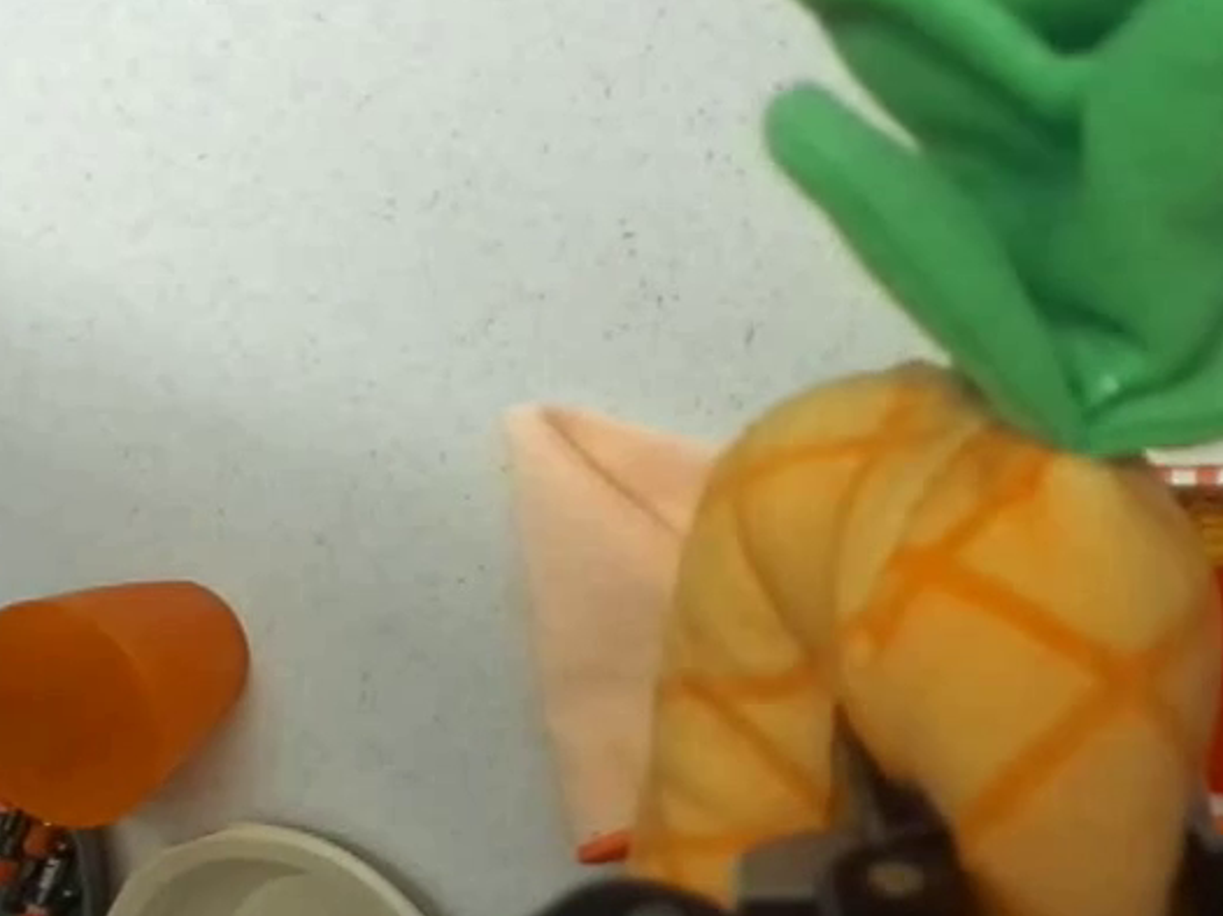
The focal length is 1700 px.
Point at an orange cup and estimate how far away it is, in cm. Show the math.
Position in the image: (112, 666)
Opposite edges: (84, 592), (128, 809)
Apparent size = √((128 − 84)² + (809 − 592)²) = 221 px
True size ≈ 7.3 cm
Depth = focal length × true size ÷ apparent size = 1700 × 7.3 ÷ 221 = 56.2 cm
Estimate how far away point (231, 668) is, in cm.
61.8
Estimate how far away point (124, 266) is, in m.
0.602
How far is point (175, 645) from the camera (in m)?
0.584
